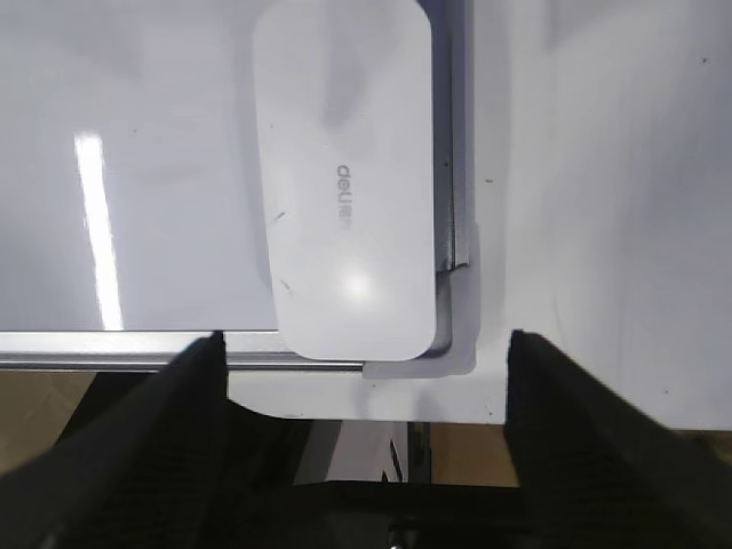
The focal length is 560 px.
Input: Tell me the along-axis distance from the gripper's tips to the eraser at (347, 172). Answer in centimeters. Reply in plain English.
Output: The approach depth from the fingertips to the eraser at (347, 172) is about 8.7 cm.
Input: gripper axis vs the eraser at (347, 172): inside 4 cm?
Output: Yes.
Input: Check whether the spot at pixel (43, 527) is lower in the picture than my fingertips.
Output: Yes.
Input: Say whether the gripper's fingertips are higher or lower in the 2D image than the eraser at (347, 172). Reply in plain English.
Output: The gripper's fingertips are lower in the 2D image.
